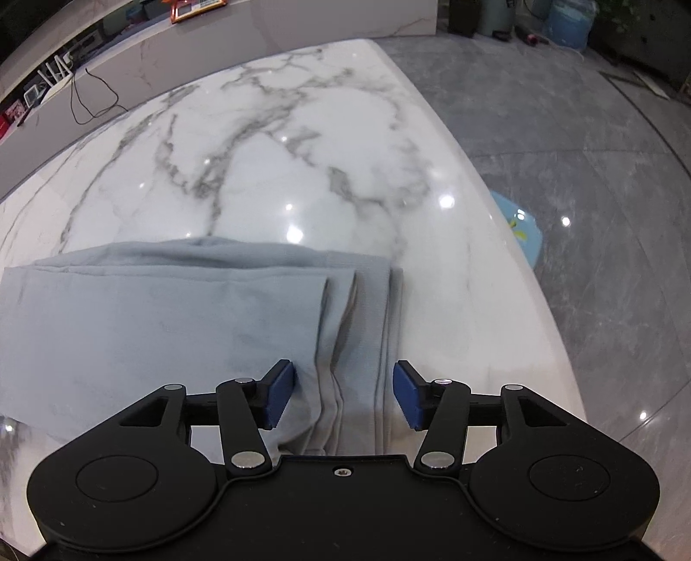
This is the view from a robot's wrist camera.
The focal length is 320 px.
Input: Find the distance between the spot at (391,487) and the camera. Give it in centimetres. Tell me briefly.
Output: Maybe 5.3 centimeters.
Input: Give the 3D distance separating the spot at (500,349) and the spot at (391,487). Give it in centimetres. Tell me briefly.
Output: Approximately 15.9 centimeters.
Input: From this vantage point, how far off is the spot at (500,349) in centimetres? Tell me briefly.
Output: It's 18.5 centimeters away.
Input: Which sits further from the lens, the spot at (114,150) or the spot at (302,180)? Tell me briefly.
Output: It would be the spot at (114,150).
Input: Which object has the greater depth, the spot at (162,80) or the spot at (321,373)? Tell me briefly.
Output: Probably the spot at (162,80).
